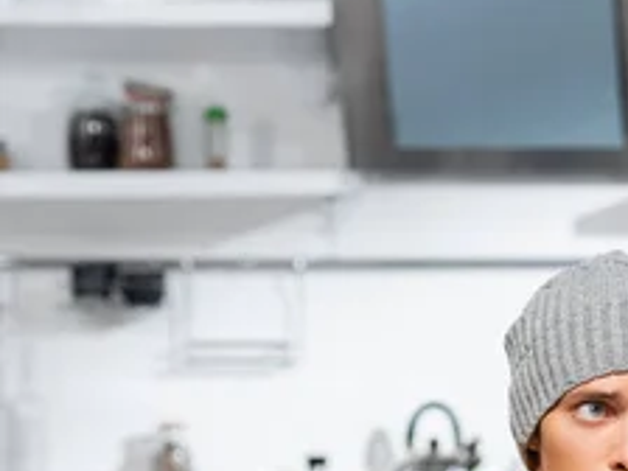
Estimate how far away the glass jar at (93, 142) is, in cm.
841.4
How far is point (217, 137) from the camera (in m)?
8.435
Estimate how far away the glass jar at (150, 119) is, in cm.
840.3
